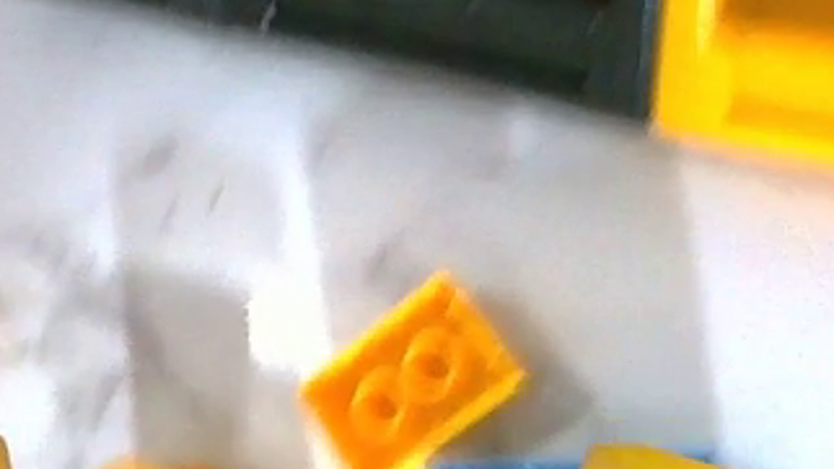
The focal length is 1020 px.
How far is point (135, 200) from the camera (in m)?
0.323
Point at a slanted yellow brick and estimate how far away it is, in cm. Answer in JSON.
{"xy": [431, 369], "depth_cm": 24.5}
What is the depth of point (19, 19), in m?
0.372
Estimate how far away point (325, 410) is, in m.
0.251
